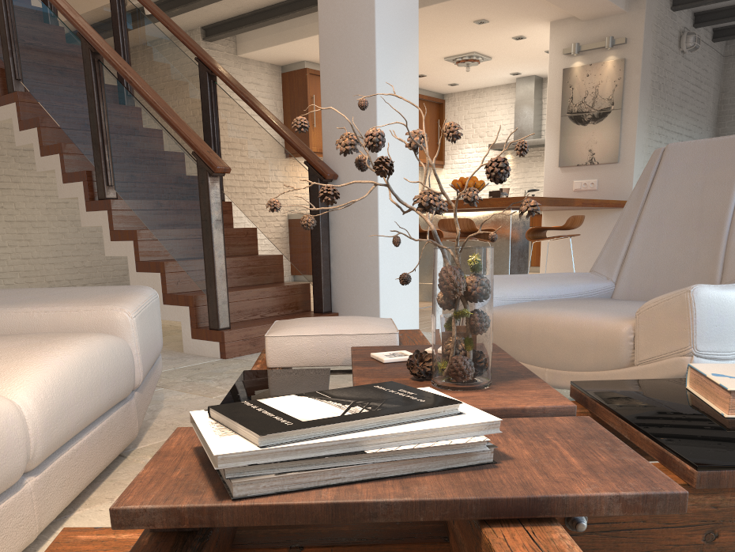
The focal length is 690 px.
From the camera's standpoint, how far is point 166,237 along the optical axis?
4209 mm

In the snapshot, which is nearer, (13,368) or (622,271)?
(13,368)

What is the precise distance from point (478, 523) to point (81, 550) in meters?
0.65

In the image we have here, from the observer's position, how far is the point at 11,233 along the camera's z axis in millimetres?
8376

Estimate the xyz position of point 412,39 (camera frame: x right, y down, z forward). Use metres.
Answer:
(0.28, -1.44, 4.63)

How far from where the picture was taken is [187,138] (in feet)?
12.9

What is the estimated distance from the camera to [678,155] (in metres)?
2.78

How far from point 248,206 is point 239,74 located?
4642mm

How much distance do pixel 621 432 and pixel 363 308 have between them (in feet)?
10.7

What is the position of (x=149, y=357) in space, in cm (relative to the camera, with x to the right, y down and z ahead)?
(-75, 27, 234)

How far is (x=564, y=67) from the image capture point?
26.2 ft

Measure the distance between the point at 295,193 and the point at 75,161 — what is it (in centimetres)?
149

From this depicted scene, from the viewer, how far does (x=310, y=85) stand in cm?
956

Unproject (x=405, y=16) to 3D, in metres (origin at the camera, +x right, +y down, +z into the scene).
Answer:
(0.23, -1.55, 4.57)

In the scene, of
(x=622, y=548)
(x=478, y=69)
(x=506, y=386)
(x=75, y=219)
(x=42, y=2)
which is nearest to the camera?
(x=622, y=548)

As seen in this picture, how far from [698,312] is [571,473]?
1181 mm

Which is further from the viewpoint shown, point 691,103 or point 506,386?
point 691,103

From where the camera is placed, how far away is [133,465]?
2077mm

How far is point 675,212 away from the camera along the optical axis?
270cm

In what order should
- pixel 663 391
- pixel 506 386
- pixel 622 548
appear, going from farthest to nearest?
1. pixel 663 391
2. pixel 506 386
3. pixel 622 548

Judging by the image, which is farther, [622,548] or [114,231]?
[114,231]

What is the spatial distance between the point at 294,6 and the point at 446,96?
469 centimetres

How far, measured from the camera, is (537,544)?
75 centimetres
